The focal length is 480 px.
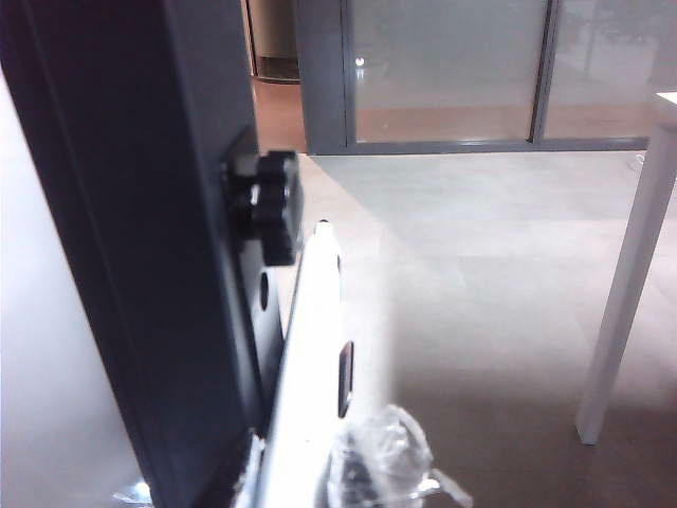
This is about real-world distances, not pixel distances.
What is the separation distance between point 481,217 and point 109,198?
198.8cm

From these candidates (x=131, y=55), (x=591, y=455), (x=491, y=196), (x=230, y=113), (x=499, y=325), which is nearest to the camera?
(x=131, y=55)

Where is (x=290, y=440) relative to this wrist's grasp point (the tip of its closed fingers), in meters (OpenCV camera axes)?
(-0.002, 0.001, 0.003)

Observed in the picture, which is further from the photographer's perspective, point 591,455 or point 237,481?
point 591,455

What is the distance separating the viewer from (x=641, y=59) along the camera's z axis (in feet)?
7.606

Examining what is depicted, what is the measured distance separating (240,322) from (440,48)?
245.4 cm

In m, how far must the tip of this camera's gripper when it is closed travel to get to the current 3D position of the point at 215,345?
0.025

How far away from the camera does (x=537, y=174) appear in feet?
7.681

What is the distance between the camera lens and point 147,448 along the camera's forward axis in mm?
116

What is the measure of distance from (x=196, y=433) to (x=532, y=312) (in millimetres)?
1467

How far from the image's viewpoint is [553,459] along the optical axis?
1.029 meters

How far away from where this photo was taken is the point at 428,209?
6.715 ft

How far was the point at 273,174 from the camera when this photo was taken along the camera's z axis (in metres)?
0.089

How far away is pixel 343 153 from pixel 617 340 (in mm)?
1822

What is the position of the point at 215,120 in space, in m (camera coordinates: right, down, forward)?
(-0.022, -0.022, 0.081)

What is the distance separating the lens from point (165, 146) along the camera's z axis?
0.244 feet

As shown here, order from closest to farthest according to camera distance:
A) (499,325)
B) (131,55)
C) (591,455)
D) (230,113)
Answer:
(131,55)
(230,113)
(591,455)
(499,325)

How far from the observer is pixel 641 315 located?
1.418m

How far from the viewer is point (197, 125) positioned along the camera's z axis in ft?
0.243

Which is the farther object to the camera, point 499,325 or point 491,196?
point 491,196

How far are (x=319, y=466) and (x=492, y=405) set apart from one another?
3.809 ft

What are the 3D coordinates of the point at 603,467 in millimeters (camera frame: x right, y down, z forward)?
(541, 449, 1009)

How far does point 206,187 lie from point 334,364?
0.061 m

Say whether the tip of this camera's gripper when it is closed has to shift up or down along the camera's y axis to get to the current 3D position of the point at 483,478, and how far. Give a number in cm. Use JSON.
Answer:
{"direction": "down", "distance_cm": 43.2}

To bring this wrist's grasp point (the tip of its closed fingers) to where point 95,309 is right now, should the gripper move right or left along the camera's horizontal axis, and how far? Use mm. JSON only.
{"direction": "left", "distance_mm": 40}

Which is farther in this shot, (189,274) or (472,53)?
(472,53)

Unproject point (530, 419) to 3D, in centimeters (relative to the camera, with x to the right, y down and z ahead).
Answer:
(43.0, 38.6, 111.7)
